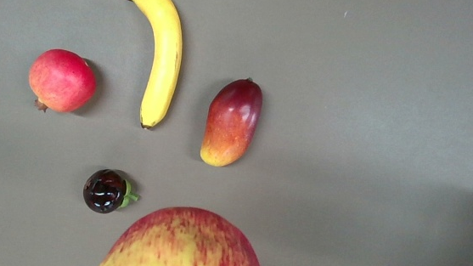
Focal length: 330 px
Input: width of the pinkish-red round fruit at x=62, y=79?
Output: 7.7 cm
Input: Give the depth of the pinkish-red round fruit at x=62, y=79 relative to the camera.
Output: 40.6 cm
